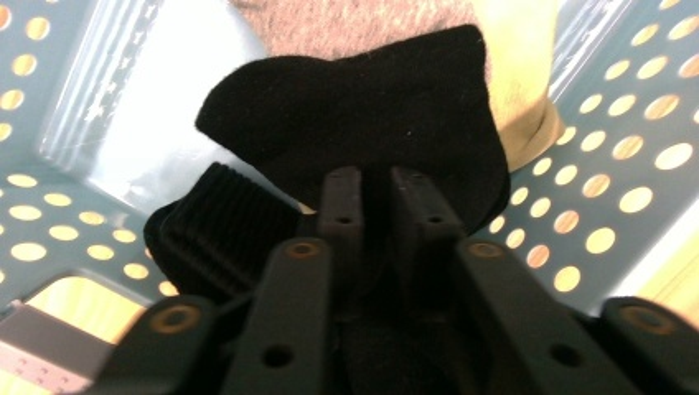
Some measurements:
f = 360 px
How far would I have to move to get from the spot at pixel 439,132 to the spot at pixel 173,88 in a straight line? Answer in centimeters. Just about 11.8 centimeters.
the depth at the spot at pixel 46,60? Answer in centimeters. 14.1 centimeters, roughly.
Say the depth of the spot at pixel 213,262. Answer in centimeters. I'd say 11.8 centimeters.
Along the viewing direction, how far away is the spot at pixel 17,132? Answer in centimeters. The depth is 14.8 centimeters.
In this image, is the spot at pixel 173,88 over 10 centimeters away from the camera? Yes
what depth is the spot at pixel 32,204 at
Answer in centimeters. 14.0 centimeters, roughly.
